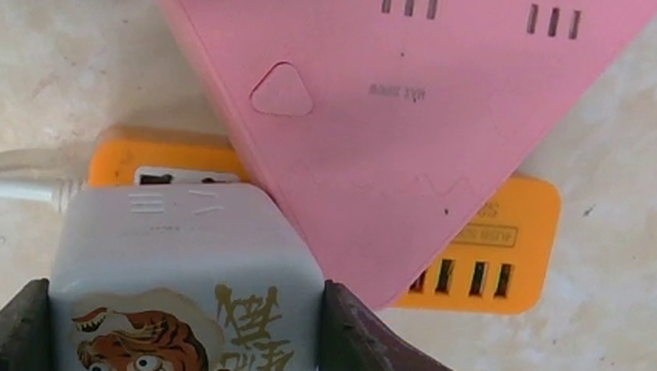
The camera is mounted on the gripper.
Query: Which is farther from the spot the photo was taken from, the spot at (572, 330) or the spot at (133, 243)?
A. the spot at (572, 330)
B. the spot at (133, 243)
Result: A. the spot at (572, 330)
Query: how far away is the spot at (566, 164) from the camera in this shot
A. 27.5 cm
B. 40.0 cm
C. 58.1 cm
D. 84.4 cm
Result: A. 27.5 cm
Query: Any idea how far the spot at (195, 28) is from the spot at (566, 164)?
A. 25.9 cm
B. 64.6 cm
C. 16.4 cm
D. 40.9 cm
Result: C. 16.4 cm
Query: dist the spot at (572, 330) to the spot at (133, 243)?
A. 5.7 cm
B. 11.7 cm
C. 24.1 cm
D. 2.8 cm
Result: C. 24.1 cm
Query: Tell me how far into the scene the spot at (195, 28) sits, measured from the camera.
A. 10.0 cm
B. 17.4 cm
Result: B. 17.4 cm
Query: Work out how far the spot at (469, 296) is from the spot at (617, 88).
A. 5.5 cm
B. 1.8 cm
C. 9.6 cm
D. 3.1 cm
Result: C. 9.6 cm
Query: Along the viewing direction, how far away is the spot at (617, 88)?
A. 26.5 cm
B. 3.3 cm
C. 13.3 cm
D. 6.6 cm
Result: A. 26.5 cm
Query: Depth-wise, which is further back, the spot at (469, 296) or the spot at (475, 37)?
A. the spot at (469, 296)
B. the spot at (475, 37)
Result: A. the spot at (469, 296)
